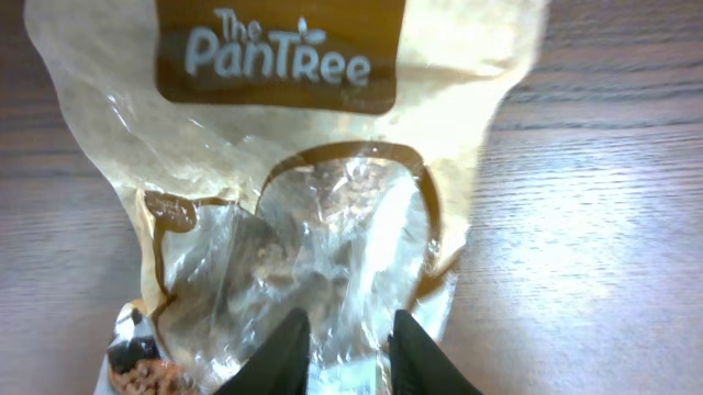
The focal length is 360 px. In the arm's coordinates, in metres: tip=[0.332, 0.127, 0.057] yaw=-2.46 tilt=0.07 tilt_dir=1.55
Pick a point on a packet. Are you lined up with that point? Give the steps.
Packet: at (279, 120)
Spot straight below the gripper: (354, 230)
Gap right in the image ≈ -0.029 m
Gap up in the image ≈ 0.038 m
Image right, in the arm's axes = (cos(yaw), sin(yaw)) = (cos(-2.46), sin(-2.46)) = (-0.777, -0.630)
Image up, in the arm's axes = (-sin(yaw), cos(yaw)) = (0.630, -0.777)
Move = gap right × image right + gap up × image up = -0.029 × (-0.777, -0.630) + 0.038 × (0.630, -0.777) = (0.046, -0.011) m
New position = tip + move = (0.332, 0.127) + (0.046, -0.011) = (0.378, 0.116) m
Length of the move = √(0.046² + (-0.011)²) = 0.047 m
Lined up (within 0.02 m)? 0.047 ≥ 0.02, so no
